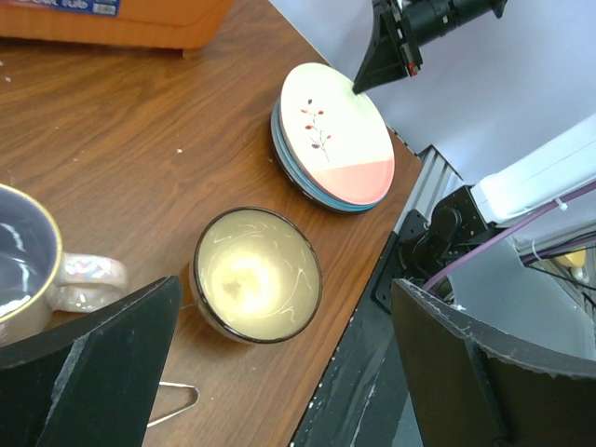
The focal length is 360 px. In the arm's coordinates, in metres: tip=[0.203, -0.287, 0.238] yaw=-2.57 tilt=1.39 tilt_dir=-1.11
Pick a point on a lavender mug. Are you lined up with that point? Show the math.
Lavender mug: pixel (23, 260)
Spot straight below the gripper: (163, 363)
Error right in the picture ≈ -0.121 m
Error up in the picture ≈ 0.061 m
Picture right, in the arm's axes = (cos(yaw), sin(yaw)) = (cos(-2.57), sin(-2.57)) = (-0.841, -0.541)
Picture up, in the arm's axes = (-sin(yaw), cos(yaw)) = (0.541, -0.841)
Move = error right * picture right + error up * picture up = -0.121 * (-0.841, -0.541) + 0.061 * (0.541, -0.841) = (0.135, 0.014) m
New position = tip + move = (0.203, -0.287) + (0.135, 0.014) = (0.338, -0.273) m
Distance to move = sqrt(0.135^2 + 0.014^2) = 0.136 m
Lined up (within 0.02 m)? 0.136 >= 0.02, so no
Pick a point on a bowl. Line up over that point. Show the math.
Bowl: pixel (258, 274)
Spot straight below the gripper: (163, 363)
Error right in the picture ≈ 0.079 m
Error up in the picture ≈ 0.095 m
Picture right, in the arm's axes = (cos(yaw), sin(yaw)) = (cos(-2.57), sin(-2.57)) = (-0.841, -0.541)
Picture up, in the arm's axes = (-sin(yaw), cos(yaw)) = (0.541, -0.841)
Move = error right * picture right + error up * picture up = 0.079 * (-0.841, -0.541) + 0.095 * (0.541, -0.841) = (-0.015, -0.123) m
New position = tip + move = (0.203, -0.287) + (-0.015, -0.123) = (0.188, -0.410) m
Distance to move = sqrt((-0.015)^2 + (-0.123)^2) = 0.124 m
Lined up already (within 0.02 m)? 0.124 >= 0.02, so no
